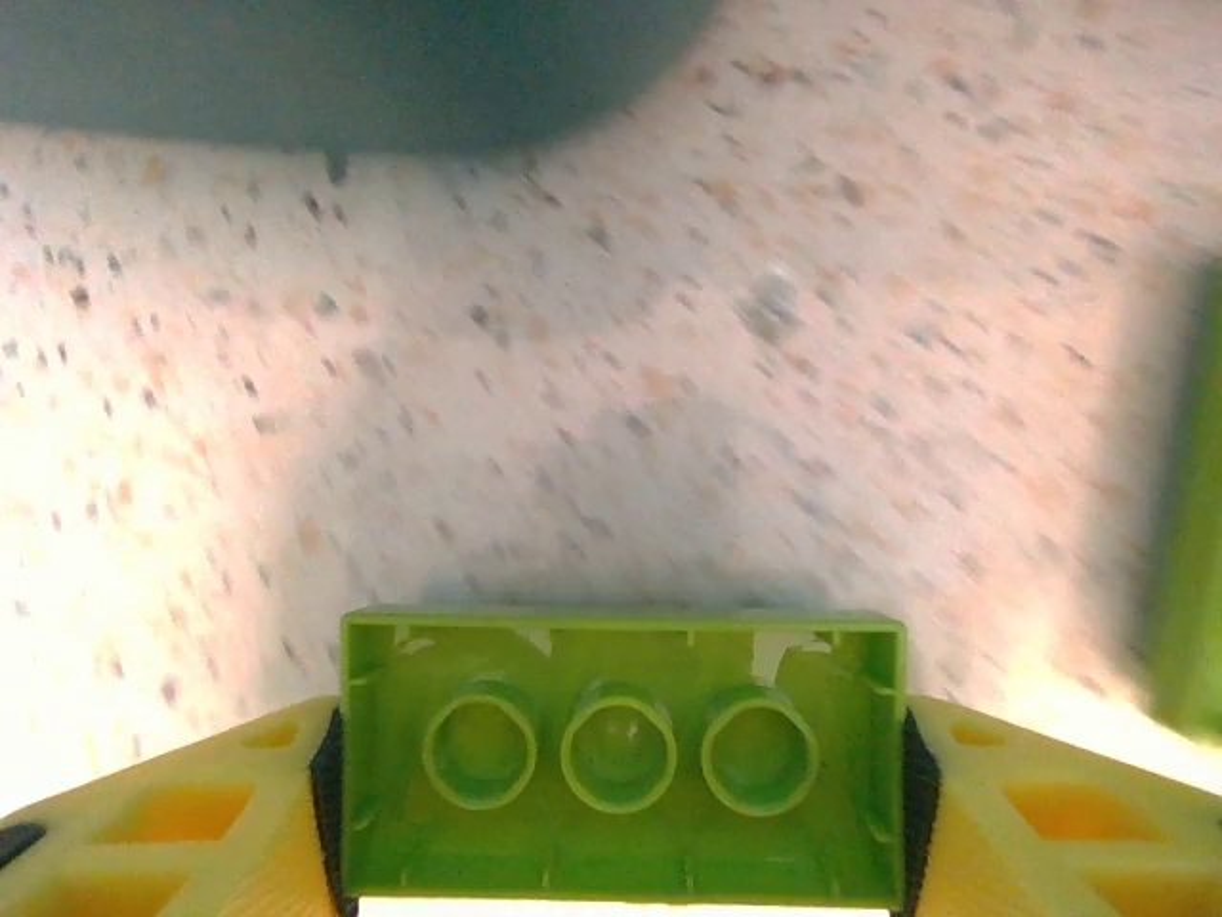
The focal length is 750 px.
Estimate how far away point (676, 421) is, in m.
0.103
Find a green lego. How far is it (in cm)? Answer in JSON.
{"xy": [541, 753], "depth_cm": 8.5}
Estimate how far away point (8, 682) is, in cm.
10.5
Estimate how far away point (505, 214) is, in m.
0.104
